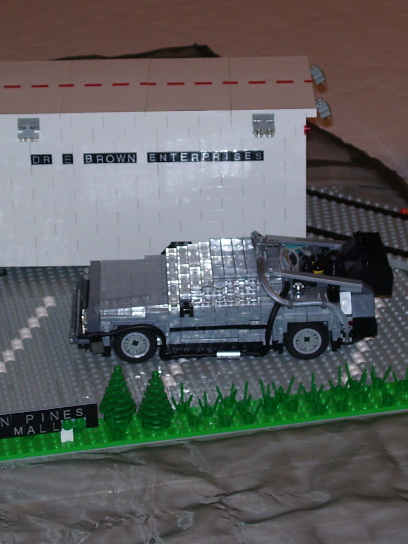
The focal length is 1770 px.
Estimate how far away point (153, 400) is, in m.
1.159
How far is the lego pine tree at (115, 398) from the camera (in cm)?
117.3
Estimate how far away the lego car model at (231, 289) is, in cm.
129.7
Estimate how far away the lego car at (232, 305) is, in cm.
129.7
